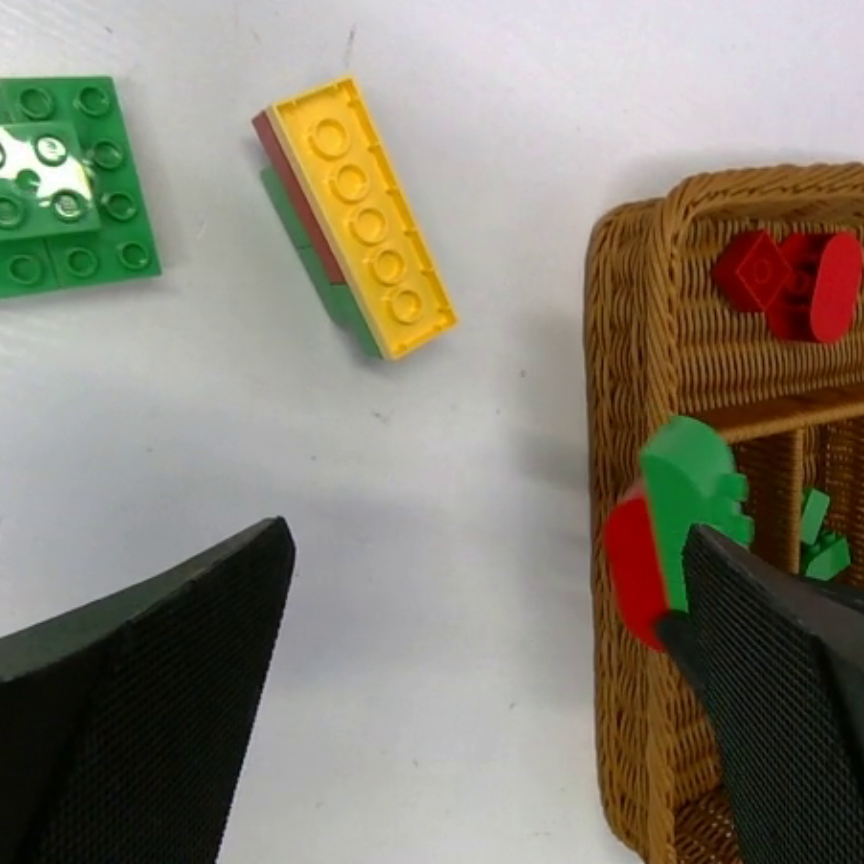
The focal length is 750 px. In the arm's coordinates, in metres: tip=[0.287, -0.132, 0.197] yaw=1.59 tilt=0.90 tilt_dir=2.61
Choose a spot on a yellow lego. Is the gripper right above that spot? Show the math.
Yellow lego: pixel (361, 213)
Spot straight below the gripper: (253, 425)
Gap right in the picture: about 0.030 m
Gap up in the picture: about 0.080 m
Picture right, in the arm's axes = (cos(yaw), sin(yaw)) = (cos(1.59), sin(1.59)) = (-0.019, 1.000)
Picture up, in the arm's axes = (-sin(yaw), cos(yaw)) = (-1.000, -0.019)
Move = gap right * picture right + gap up * picture up = 0.030 * (-0.019, 1.000) + 0.080 * (-1.000, -0.019) = (-0.081, 0.028) m
New position = tip + move = (0.287, -0.132) + (-0.081, 0.028) = (0.206, -0.104) m
Length of the move = sqrt((-0.081)^2 + 0.028^2) = 0.086 m
Lined up (within 0.02 m)? 0.086 >= 0.02, so no
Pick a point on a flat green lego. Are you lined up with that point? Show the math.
Flat green lego: pixel (29, 186)
Spot straight below the gripper: (253, 425)
Gap right in the picture: about -0.072 m
Gap up in the picture: about 0.080 m
Picture right, in the arm's axes = (cos(yaw), sin(yaw)) = (cos(1.59), sin(1.59)) = (-0.019, 1.000)
Picture up, in the arm's axes = (-sin(yaw), cos(yaw)) = (-1.000, -0.019)
Move = gap right * picture right + gap up * picture up = -0.072 * (-0.019, 1.000) + 0.080 * (-1.000, -0.019) = (-0.079, -0.074) m
New position = tip + move = (0.287, -0.132) + (-0.079, -0.074) = (0.208, -0.206) m
Length of the move = sqrt((-0.079)^2 + (-0.074)^2) = 0.108 m
Lined up (within 0.02 m)? 0.108 >= 0.02, so no
